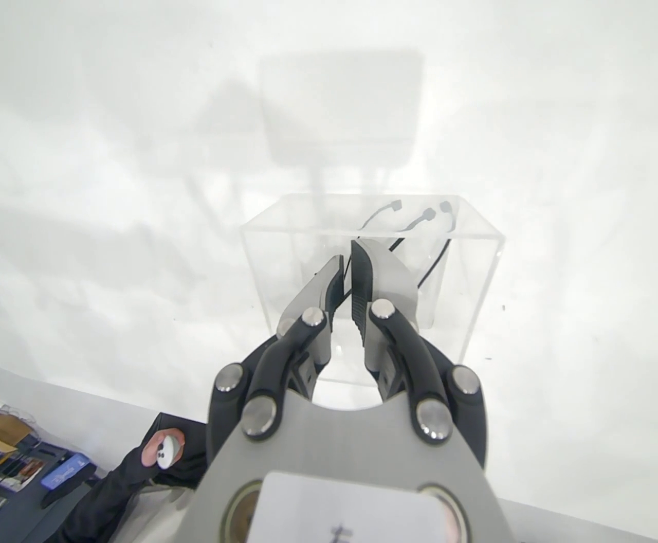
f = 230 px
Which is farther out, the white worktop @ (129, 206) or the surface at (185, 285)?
The surface at (185, 285)
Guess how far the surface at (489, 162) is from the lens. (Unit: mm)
101 mm
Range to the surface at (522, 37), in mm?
81 mm
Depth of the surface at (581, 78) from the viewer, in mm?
83 mm
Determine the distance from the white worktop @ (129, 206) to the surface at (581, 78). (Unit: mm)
234 mm
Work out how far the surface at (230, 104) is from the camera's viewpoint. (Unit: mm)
106 mm
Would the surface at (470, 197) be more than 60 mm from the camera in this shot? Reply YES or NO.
YES
